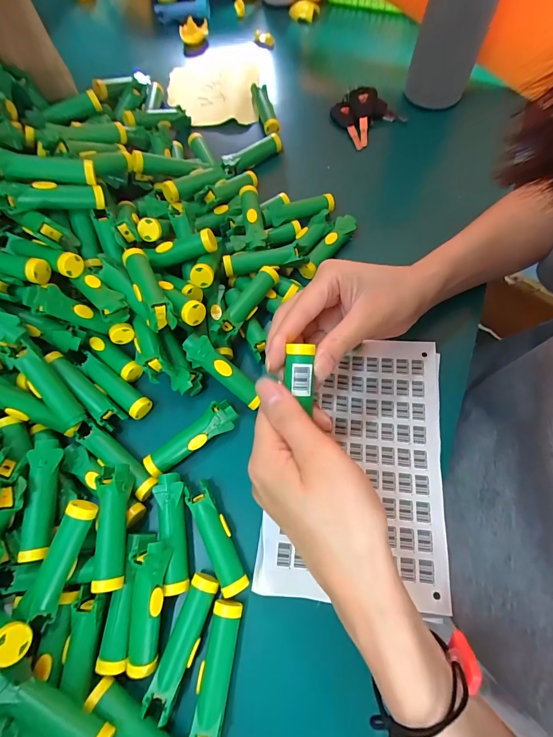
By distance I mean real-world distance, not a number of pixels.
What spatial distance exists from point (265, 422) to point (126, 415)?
0.483ft

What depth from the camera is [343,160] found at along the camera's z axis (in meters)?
0.485

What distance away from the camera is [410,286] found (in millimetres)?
248

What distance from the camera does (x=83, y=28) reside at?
627mm

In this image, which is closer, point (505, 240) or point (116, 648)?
point (116, 648)

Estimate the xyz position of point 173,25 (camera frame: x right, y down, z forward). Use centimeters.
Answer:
(-17.2, -57.0, 57.8)

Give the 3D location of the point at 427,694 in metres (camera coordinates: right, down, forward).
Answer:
(0.066, 0.144, 0.153)

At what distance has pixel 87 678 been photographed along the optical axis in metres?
0.224

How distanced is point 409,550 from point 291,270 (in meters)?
0.264

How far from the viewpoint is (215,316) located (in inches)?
12.60

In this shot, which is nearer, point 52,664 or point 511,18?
point 52,664

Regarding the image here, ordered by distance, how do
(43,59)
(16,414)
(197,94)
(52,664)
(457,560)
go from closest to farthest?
(52,664) < (16,414) < (457,560) < (43,59) < (197,94)

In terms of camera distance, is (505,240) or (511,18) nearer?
(505,240)

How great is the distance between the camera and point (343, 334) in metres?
0.233

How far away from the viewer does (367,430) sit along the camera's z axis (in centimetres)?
29.5

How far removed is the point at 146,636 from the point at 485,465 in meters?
0.321

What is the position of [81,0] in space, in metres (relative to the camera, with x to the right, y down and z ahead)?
(-0.338, -0.638, 0.603)

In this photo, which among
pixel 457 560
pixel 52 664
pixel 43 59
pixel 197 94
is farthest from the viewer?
pixel 197 94

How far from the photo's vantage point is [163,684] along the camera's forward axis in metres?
0.220

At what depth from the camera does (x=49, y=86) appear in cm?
37.9

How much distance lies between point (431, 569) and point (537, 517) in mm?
97

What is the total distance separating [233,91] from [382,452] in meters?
0.500

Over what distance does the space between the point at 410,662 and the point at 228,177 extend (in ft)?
1.368
